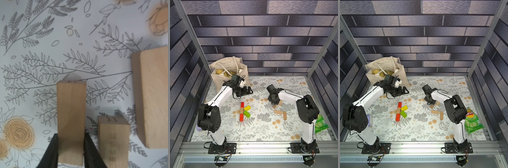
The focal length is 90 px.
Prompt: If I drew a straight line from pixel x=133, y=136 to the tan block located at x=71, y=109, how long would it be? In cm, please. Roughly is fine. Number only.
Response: 7

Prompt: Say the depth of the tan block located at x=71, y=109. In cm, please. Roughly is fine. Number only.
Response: 8

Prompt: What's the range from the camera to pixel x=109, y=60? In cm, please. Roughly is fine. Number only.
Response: 9

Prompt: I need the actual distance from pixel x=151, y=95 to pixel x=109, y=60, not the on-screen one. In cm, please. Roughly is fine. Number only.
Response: 4

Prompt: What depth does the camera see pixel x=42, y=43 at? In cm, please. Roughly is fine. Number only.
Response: 9

